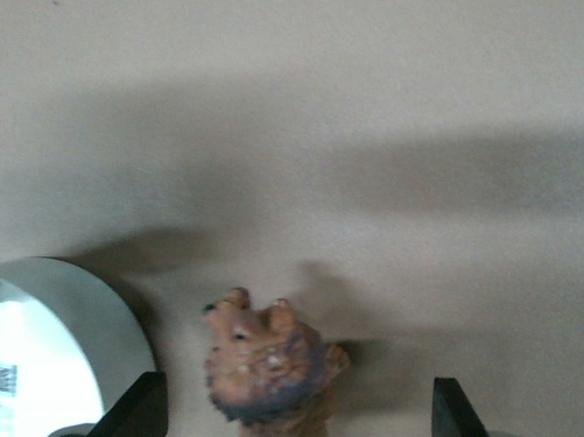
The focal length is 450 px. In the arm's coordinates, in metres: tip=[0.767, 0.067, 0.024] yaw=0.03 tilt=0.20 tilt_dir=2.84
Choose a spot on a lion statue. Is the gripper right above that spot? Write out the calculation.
Lion statue: pixel (268, 369)
Spot straight below the gripper: (300, 402)
Gap right in the image ~ 0.004 m
Gap up in the image ~ 0.027 m
Image right, in the arm's axes = (cos(yaw), sin(yaw)) = (cos(0.03), sin(0.03)) = (1.000, 0.030)
Image up, in the arm's axes = (-sin(yaw), cos(yaw)) = (-0.030, 1.000)
Move = gap right * image right + gap up * image up = 0.004 * (1.000, 0.030) + 0.027 * (-0.030, 1.000) = (0.003, 0.027) m
Target = tip + move = (0.767, 0.067) + (0.003, 0.027) = (0.770, 0.094) m
Distance to move = sqrt(0.003**2 + 0.027**2) = 0.027 m
Lined up (within 0.02 m)? 0.027 >= 0.02, so no
